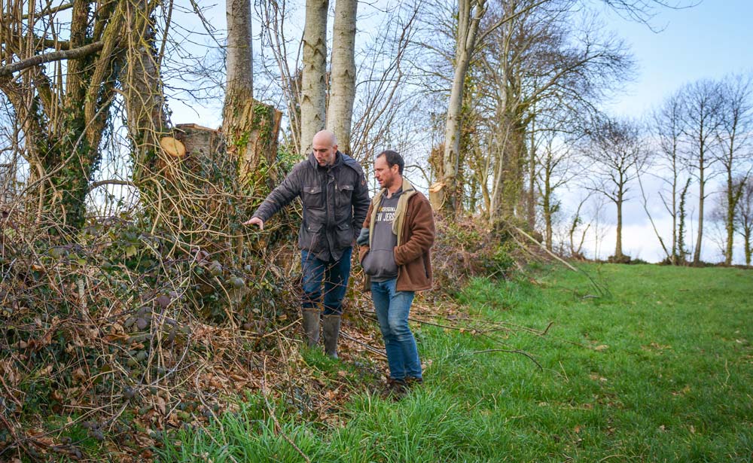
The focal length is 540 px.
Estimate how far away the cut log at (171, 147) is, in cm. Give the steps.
Endpoints: (160, 139), (185, 154)
True span: about 27.5 cm
Span in pixels = sqrt((185 - 160)^2 + (154 - 139)^2) = 29 px
Distance = focal length * true span / span in pixels = 540 * 27.5 / 29 = 512.1 cm
